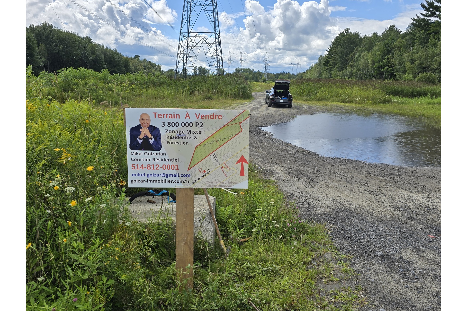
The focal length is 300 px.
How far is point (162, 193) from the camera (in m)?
3.502
